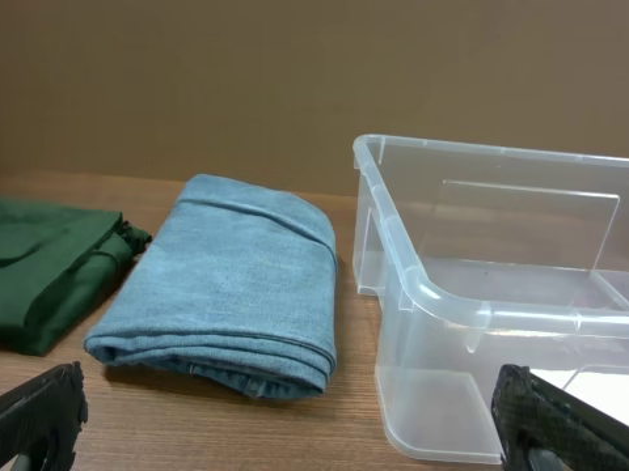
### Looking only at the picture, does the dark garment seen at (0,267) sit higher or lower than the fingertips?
In the picture, the dark garment seen at (0,267) appears higher than the fingertips.

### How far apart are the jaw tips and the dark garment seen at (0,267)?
Distance is 374 millimetres.

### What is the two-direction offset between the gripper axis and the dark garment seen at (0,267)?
Go 255 millimetres to the left and 114 millimetres down.

